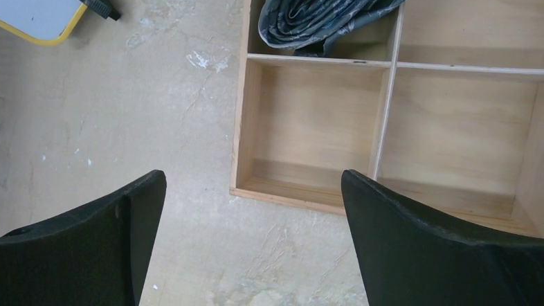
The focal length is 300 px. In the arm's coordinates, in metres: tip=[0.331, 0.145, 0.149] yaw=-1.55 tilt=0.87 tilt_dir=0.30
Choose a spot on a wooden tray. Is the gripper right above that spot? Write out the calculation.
Wooden tray: at (414, 110)
Going straight down, the gripper lands at: (299, 151)
Gap right in the picture ≈ 0.095 m
Gap up in the picture ≈ 0.036 m
Picture right, in the arm's axes = (cos(yaw), sin(yaw)) = (cos(-1.55), sin(-1.55)) = (0.021, -1.000)
Picture up, in the arm's axes = (-sin(yaw), cos(yaw)) = (1.000, 0.021)
Move = gap right · picture right + gap up · picture up = 0.095 · (0.021, -1.000) + 0.036 · (1.000, 0.021) = (0.038, -0.094) m
Goal = tip + move = (0.331, 0.145) + (0.038, -0.094) = (0.369, 0.051) m
Distance to move = √(0.038² + (-0.094)²) = 0.101 m
Lined up (within 0.02 m)? 0.101 ≥ 0.02, so no
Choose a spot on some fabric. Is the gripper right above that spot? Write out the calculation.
Fabric: at (320, 5)
Going straight down, the gripper lands at: (299, 151)
Gap right in the picture ≈ 0.022 m
Gap up in the picture ≈ 0.113 m
Picture right, in the arm's axes = (cos(yaw), sin(yaw)) = (cos(-1.55), sin(-1.55)) = (0.021, -1.000)
Picture up, in the arm's axes = (-sin(yaw), cos(yaw)) = (1.000, 0.021)
Move = gap right · picture right + gap up · picture up = 0.022 · (0.021, -1.000) + 0.113 · (1.000, 0.021) = (0.113, -0.020) m
Goal = tip + move = (0.331, 0.145) + (0.113, -0.020) = (0.444, 0.125) m
Distance to move = √(0.113² + (-0.020)²) = 0.115 m
Lined up (within 0.02 m)? 0.115 ≥ 0.02, so no
